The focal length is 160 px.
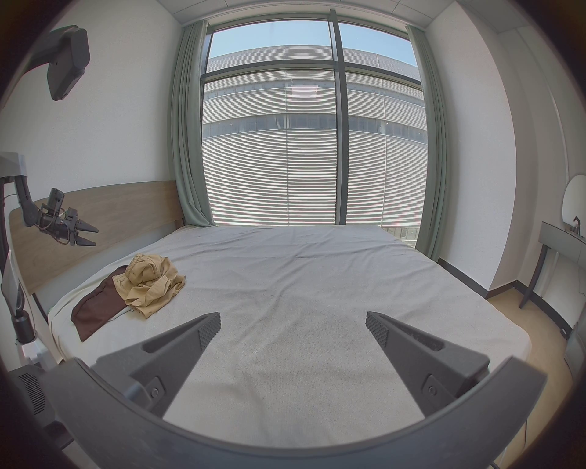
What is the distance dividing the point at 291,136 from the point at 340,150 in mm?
486

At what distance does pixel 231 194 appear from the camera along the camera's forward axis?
58.41 inches

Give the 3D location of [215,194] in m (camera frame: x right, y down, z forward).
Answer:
(-0.783, -0.401, 1.473)

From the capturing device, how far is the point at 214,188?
145.6 centimetres

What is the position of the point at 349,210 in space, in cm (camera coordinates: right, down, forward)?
(54.8, -22.9, 145.7)

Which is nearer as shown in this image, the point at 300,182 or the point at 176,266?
the point at 176,266

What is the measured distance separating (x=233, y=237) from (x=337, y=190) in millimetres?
1038

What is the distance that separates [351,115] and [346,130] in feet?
0.654

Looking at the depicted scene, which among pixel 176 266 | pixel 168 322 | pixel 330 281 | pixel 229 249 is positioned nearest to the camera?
pixel 168 322

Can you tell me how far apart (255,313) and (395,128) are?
1876 millimetres

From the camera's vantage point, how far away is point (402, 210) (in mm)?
1433

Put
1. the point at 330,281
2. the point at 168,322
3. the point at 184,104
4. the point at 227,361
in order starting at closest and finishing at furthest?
1. the point at 227,361
2. the point at 168,322
3. the point at 330,281
4. the point at 184,104

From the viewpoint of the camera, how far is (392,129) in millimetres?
1219

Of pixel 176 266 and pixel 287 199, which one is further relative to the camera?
pixel 287 199

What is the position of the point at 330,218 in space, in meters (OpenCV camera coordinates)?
(0.389, -0.170, 1.590)

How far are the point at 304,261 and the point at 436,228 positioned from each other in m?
1.498

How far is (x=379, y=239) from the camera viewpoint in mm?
1054

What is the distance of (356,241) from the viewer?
100.8 centimetres

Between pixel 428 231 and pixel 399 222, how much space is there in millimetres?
322

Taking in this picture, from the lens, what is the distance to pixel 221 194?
1478 millimetres

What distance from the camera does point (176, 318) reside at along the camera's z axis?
39.4cm

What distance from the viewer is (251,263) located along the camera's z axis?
75.1cm
